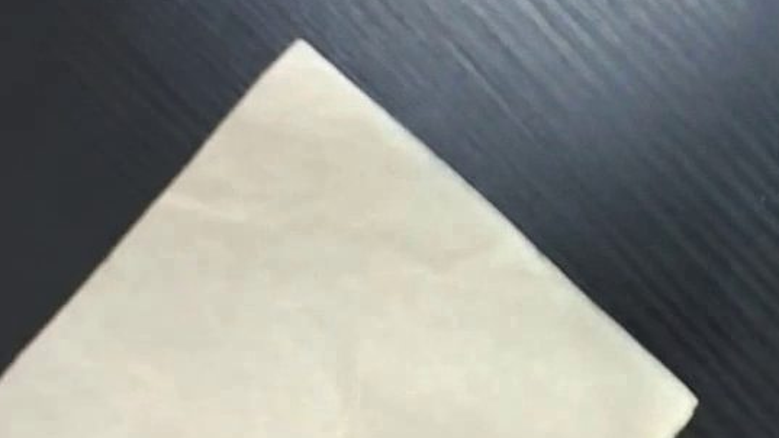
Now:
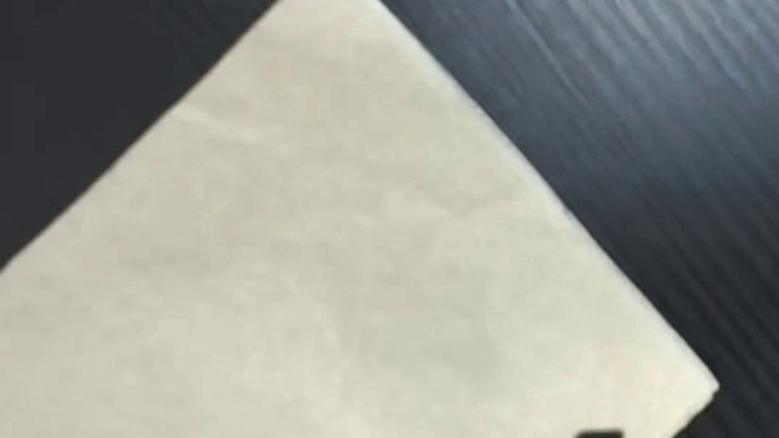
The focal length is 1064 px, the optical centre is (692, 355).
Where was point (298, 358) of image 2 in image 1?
[302, 418]
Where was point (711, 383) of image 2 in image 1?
[691, 400]
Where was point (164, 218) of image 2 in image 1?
[161, 300]
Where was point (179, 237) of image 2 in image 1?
[177, 316]
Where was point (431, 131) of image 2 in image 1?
[406, 193]
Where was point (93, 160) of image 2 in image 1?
[87, 253]
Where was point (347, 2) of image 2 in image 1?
[316, 82]
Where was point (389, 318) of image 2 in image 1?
[385, 371]
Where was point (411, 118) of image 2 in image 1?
[386, 183]
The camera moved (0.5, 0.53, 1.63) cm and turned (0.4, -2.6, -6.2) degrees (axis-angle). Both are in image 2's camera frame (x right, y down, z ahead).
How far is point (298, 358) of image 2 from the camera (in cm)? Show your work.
Match in image 1: (302, 418)
Lens distortion: small
Corrected for the turn = (302, 418) rotated by (-0.4, 2.6, 6.2) degrees = (351, 385)
Shift in x = 351 - 298 = 53 px
Pixels from centre = 351 - 692 = -341 px
Depth = (focal length × move right - pixels from centre × move ahead) / shift = (1064 × 0.5 - (-341) × 1.63) / 53 = (532 - (-555.83)) / 53 = 1087.83 / 53 = 20.5 cm
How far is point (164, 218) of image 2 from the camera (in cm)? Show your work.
Match in image 1: (161, 300)
Lens distortion: small
Corrected for the turn = (161, 300) rotated by (-0.4, 2.6, 6.2) degrees = (229, 255)
Shift in x = 229 - 164 = 65 px
Pixels from centre = 229 - 692 = -463 px
Depth = (focal length × move right - pixels from centre × move ahead) / shift = (1064 × 0.5 - (-463) × 1.63) / 65 = (532 - (-754.69)) / 65 = 1286.69 / 65 = 19.8 cm
